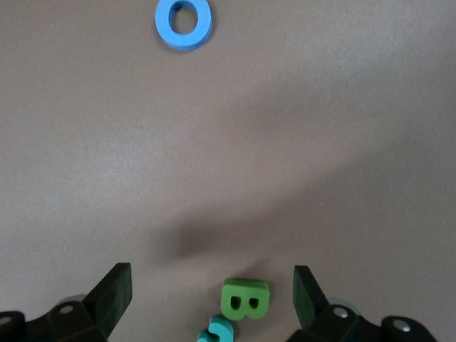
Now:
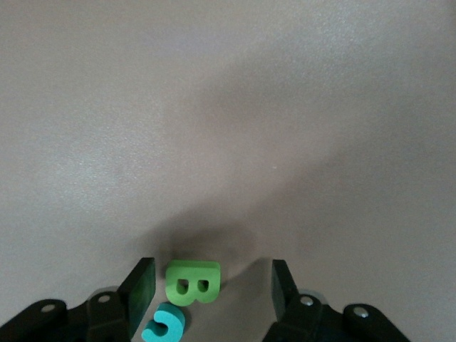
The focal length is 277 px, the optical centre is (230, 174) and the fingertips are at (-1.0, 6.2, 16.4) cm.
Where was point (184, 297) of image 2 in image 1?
[236, 312]
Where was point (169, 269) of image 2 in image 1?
[225, 287]
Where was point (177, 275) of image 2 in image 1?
[231, 292]
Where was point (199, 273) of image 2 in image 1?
[251, 292]
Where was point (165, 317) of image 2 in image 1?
[218, 329]
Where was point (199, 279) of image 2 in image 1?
[251, 297]
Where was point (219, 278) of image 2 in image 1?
[268, 298]
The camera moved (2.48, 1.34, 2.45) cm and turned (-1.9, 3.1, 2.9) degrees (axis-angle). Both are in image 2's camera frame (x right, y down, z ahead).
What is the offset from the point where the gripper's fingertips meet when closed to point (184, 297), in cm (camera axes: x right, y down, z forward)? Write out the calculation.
Match in image 1: (236, 312)
Lens distortion: small
Corrected for the turn = (236, 312) rotated by (1.9, -3.1, -2.9) degrees = (228, 301)
Shift in x = 228 - 184 = 44 px
Pixels from centre = 228 - 230 = -2 px
Depth = (focal length * move right - pixels from centre * move ahead) / shift = (277 * 2.48 - (-2) * 2.45) / 44 = (686.96 - (-4.9)) / 44 = 691.86 / 44 = 15.7 cm
Right of the camera = (x - centre x) * depth / focal length = (184 - 230) * 15.7 / 277 = -2.6 cm
Down from the camera = (y - centre y) * depth / focal length = (297 - 174) * 15.7 / 277 = 7.0 cm
From the fingertips = (right, down, depth) - fingertips = (-2.6, 7.0, 15.7) - (-1.0, 6.2, 16.4) = (-1.6, 0.8, -0.7) cm
Between the fingers? yes
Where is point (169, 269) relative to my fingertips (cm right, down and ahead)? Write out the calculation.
Match in image 1: (225, 287)
Lens distortion: small
Corrected for the turn = (225, 287) rotated by (1.9, -3.1, -2.9) degrees = (216, 277)
Shift in x = 216 - 169 = 47 px
Pixels from centre = 216 - 230 = -14 px
Depth = (focal length * move right - pixels from centre * move ahead) / shift = (277 * 2.48 - (-14) * 2.45) / 47 = (686.96 - (-34.3)) / 47 = 721.26 / 47 = 15.3 cm
Right of the camera = (x - centre x) * depth / focal length = (169 - 230) * 15.3 / 277 = -3.4 cm
Down from the camera = (y - centre y) * depth / focal length = (269 - 174) * 15.3 / 277 = 5.2 cm
From the fingertips = (right, down, depth) - fingertips = (-3.4, 5.2, 15.3) - (-1.0, 6.2, 16.4) = (-2.4, -1.0, -1.1) cm
Between the fingers? maybe
